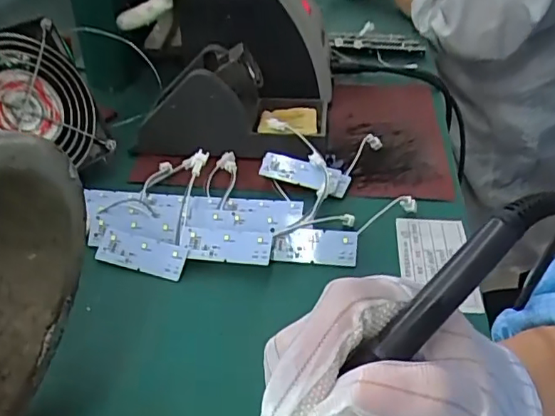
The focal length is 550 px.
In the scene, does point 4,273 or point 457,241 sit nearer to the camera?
point 4,273

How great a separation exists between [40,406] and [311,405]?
185mm

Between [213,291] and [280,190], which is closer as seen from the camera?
[213,291]

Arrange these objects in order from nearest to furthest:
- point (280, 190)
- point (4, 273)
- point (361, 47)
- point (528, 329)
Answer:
point (4, 273)
point (528, 329)
point (280, 190)
point (361, 47)

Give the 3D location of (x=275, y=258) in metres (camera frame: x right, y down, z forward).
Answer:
(-0.002, 0.036, 0.392)

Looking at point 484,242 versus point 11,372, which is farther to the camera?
point 11,372

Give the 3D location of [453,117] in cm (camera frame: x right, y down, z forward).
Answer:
(20.6, -10.5, 65.6)

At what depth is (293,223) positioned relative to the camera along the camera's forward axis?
402 mm

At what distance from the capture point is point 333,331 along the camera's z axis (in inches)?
7.30

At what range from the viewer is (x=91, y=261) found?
39.5cm

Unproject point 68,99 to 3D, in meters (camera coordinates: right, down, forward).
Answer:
(-0.174, -0.089, 0.461)

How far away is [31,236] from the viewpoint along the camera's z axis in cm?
26.5

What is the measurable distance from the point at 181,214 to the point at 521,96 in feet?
2.43

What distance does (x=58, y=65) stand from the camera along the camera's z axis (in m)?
0.46

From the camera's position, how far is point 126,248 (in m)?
0.39

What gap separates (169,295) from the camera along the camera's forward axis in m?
0.36

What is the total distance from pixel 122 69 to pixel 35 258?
1.301 feet

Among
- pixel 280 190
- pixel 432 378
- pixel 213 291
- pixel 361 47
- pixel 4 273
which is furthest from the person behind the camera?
pixel 361 47

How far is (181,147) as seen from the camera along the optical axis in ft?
1.70

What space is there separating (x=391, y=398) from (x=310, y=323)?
0.04 meters

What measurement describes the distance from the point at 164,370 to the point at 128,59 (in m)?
0.40

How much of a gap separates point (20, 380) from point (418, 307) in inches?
8.23

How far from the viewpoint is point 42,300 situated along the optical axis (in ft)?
0.93
